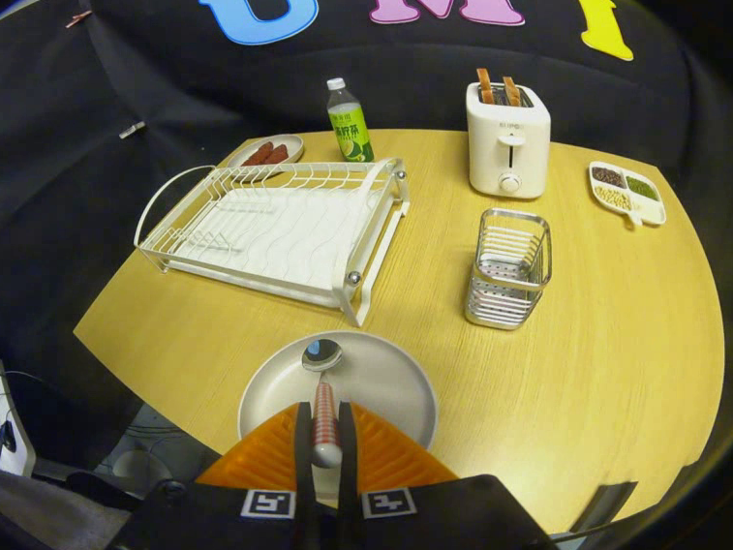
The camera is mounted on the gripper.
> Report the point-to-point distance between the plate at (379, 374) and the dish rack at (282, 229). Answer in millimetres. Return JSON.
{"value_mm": 310}
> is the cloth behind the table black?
yes, it's black
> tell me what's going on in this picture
a gripper with orange fingers is holding a spoon with a striped handle over a plate on a wooden table. around it are a white dish rack, a metal wire basket, a toaster, a drink bottle and a couple of dishes with food. the backdrop is black cloth with colourful letters on it.
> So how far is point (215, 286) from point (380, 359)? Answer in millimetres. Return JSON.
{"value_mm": 295}
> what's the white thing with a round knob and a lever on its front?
it's a toaster.
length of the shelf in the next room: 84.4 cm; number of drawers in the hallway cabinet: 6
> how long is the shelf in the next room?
84.4 cm
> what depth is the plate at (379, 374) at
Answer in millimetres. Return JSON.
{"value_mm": 300}
